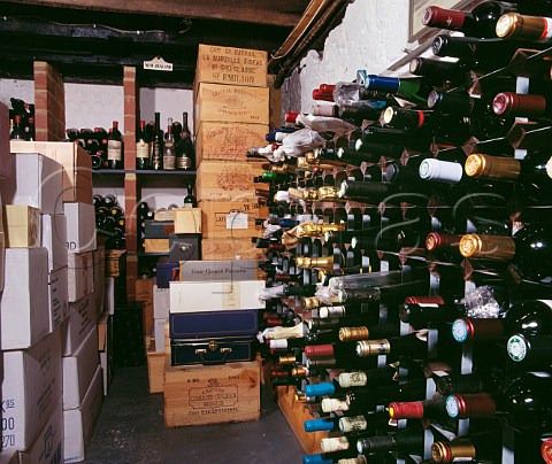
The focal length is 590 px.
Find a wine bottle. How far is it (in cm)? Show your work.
Location: (158, 145)
Edges: (156, 170), (158, 113)
Apparent size = √((158 − 156)² + (170 − 113)²) = 57 px
True size ≈ 30.5 cm
Distance = focal length × true size ÷ apparent size = 590 × 30.5 ÷ 57 = 315.7 cm
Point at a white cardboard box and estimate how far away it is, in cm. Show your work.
Location: (215, 295)
Edges: (170, 298), (263, 287)
Apparent size = √((263 − 170)² + (298 − 287)²) = 94 px
True size ≈ 37.5 cm
Distance = focal length × true size ÷ apparent size = 590 × 37.5 ÷ 94 = 235.4 cm
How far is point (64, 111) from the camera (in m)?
3.226
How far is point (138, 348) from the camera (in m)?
3.074
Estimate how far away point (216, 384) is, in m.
2.364
